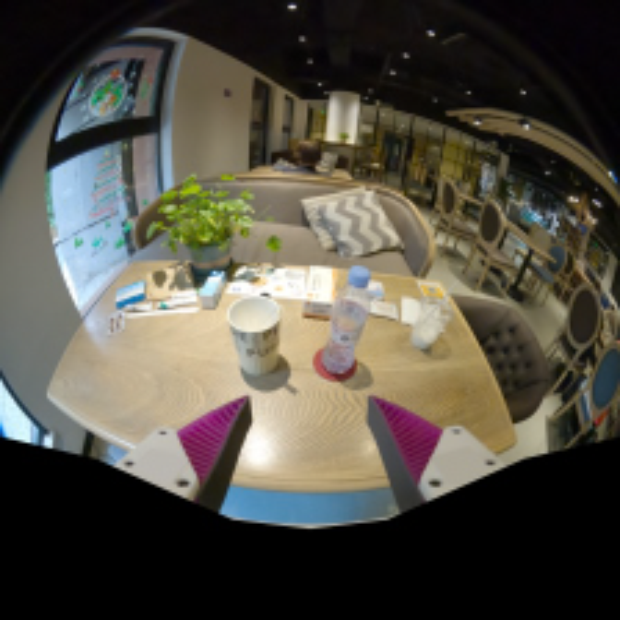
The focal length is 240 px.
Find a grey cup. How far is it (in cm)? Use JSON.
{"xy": [256, 336], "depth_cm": 36.6}
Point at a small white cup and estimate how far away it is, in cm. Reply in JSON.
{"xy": [427, 322], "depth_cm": 49.4}
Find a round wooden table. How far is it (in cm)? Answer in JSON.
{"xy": [305, 416], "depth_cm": 39.3}
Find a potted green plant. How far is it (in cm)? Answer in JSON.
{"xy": [197, 220], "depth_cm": 55.7}
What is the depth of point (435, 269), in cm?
244.7
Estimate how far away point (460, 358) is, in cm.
52.0
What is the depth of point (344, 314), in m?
0.36
